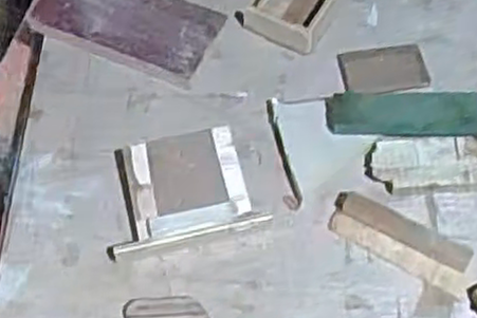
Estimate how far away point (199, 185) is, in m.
0.680
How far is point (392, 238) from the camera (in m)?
0.681
